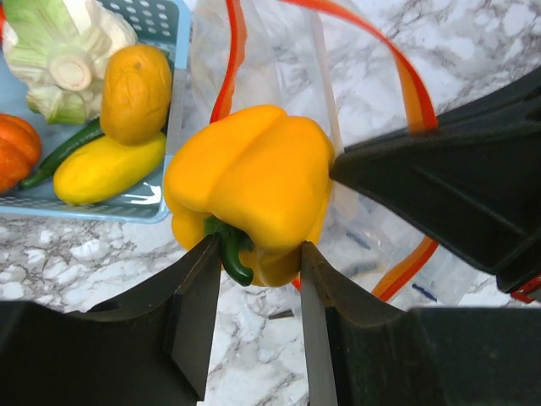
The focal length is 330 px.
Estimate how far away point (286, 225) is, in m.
0.125
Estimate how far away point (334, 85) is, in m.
0.422
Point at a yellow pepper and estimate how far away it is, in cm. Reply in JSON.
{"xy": [252, 171], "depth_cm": 12.8}
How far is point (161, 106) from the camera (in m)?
0.285
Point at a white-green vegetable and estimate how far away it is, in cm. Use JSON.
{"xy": [59, 46], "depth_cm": 27.6}
